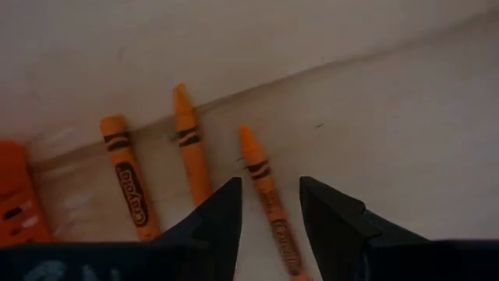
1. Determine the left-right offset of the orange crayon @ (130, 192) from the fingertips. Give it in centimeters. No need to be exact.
left: 6
